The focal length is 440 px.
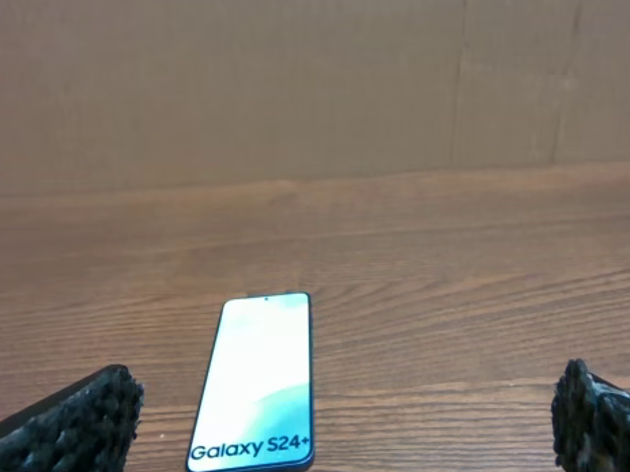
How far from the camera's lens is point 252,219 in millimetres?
533

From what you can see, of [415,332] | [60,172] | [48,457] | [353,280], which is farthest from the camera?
[60,172]

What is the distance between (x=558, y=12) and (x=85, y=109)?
2.005 feet

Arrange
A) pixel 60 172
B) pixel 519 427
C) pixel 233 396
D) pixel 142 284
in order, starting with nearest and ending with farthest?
pixel 519 427, pixel 233 396, pixel 142 284, pixel 60 172

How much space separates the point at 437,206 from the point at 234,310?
0.277 meters

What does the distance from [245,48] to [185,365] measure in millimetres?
390

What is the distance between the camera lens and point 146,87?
1.903 feet

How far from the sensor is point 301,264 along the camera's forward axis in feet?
1.455

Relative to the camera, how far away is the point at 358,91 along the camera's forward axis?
0.571 meters

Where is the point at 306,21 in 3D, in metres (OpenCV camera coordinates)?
(-0.009, -0.259, 0.533)

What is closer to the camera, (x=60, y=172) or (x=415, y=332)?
(x=415, y=332)

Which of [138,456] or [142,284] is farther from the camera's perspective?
[142,284]

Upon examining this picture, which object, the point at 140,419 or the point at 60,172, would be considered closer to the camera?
the point at 140,419

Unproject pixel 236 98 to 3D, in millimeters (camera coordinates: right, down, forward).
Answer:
(-101, -178, 581)

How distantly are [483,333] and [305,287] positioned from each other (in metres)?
0.161

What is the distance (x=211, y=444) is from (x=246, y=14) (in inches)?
18.50

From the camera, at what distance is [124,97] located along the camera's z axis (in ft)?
1.926

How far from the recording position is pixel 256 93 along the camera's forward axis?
577 millimetres

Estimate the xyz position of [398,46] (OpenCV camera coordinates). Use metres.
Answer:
(0.104, -0.236, 0.542)

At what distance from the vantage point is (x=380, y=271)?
42.1 centimetres

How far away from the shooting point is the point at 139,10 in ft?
1.762

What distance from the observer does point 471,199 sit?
1.739 feet

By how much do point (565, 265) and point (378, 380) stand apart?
0.734 ft
